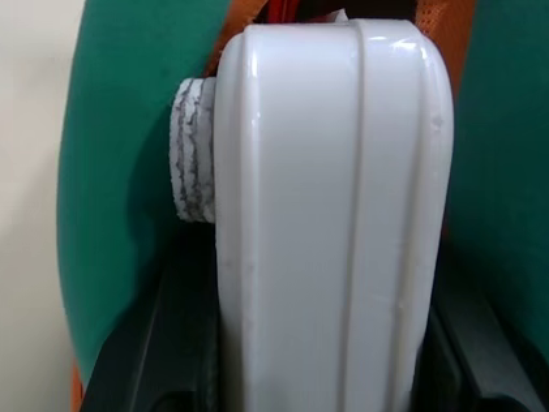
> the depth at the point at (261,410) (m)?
The point at (261,410) sits about 0.066m away.
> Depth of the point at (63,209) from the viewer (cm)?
Around 8.1cm.
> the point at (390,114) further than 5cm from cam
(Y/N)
Y
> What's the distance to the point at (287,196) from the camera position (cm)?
It's 6.3cm away.
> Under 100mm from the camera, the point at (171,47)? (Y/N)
Y
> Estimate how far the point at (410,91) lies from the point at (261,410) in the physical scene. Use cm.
Looks like 4.5cm.
